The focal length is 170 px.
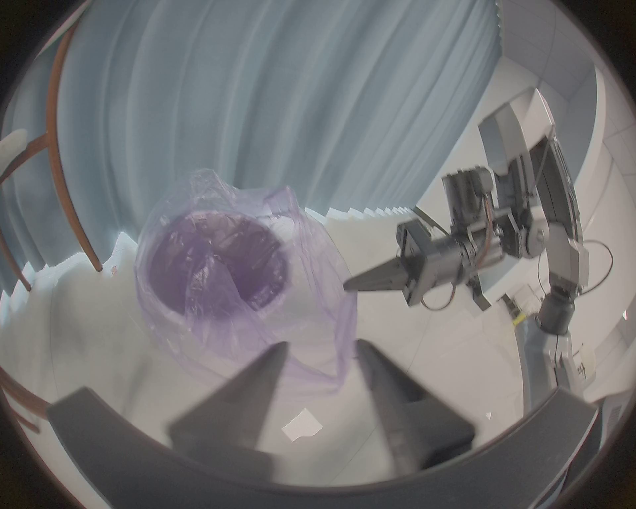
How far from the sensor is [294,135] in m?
0.517

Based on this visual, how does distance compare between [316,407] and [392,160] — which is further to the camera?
[392,160]

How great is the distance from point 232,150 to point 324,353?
592 mm

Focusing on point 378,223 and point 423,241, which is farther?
point 378,223

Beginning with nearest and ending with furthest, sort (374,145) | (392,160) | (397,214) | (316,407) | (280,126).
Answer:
(316,407)
(280,126)
(374,145)
(392,160)
(397,214)

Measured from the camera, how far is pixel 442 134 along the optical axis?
1.049 m

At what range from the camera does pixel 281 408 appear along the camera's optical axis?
0.918ft

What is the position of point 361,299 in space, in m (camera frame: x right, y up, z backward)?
(0.167, -0.168, -0.618)

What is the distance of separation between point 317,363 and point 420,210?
90.42 inches

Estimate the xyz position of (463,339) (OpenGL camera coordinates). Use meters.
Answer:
(0.798, -0.461, -0.688)

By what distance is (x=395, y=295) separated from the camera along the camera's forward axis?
709 mm

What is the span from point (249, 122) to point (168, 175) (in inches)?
10.50

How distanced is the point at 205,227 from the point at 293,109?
373mm

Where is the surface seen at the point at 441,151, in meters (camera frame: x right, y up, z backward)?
(1.208, 1.007, -1.278)

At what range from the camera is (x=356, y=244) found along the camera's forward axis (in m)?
0.891

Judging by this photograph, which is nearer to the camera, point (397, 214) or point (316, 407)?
point (316, 407)

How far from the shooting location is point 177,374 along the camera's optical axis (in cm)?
24.7

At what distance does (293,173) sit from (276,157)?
0.560 ft

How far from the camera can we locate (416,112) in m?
0.688

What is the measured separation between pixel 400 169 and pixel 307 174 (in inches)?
32.62

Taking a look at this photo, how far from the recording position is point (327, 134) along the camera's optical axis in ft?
1.696

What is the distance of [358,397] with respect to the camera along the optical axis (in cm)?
34.8

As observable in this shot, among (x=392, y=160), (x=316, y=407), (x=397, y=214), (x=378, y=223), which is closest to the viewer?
(x=316, y=407)
